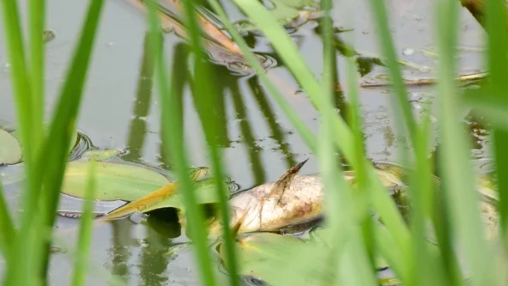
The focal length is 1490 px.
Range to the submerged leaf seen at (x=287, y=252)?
4.5 feet
